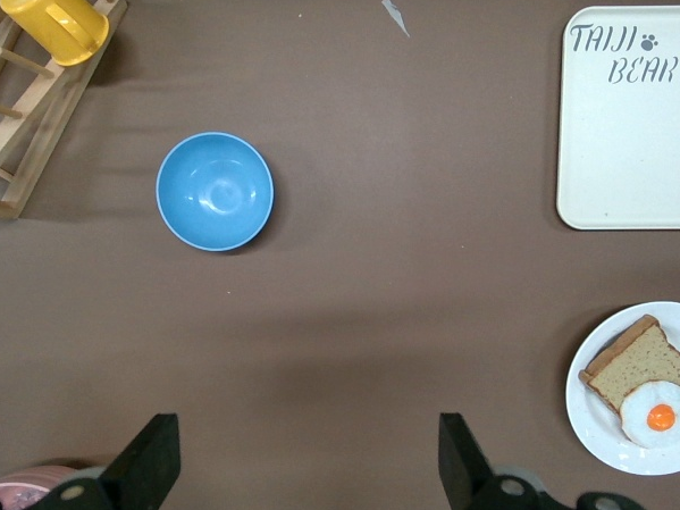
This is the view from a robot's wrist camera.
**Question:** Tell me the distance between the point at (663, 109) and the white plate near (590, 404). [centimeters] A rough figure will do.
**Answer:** ~38cm

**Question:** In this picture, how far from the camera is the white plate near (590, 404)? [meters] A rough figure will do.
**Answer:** ~0.55m

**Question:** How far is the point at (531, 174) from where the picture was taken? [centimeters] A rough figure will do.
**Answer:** ~55cm

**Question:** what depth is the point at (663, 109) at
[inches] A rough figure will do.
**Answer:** ~21in

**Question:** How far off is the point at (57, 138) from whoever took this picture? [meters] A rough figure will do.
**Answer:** ~0.54m

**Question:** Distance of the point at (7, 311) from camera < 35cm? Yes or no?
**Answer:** no

